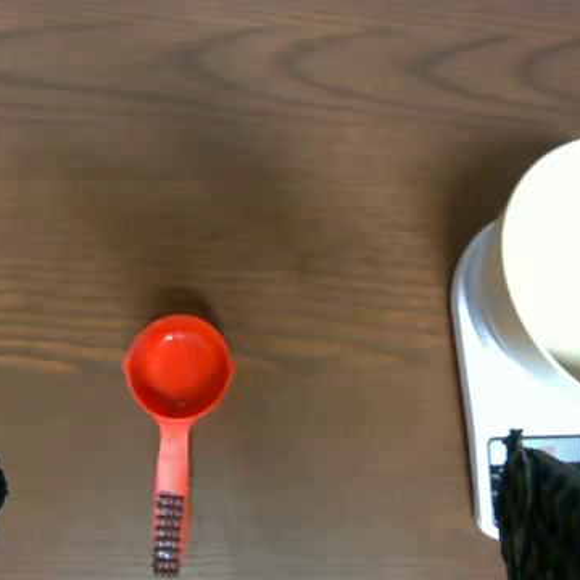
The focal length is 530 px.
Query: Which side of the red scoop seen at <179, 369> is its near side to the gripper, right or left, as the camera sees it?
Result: right
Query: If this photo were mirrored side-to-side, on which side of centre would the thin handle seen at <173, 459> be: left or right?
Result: right
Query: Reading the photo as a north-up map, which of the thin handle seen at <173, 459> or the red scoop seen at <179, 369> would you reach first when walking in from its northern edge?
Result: the red scoop
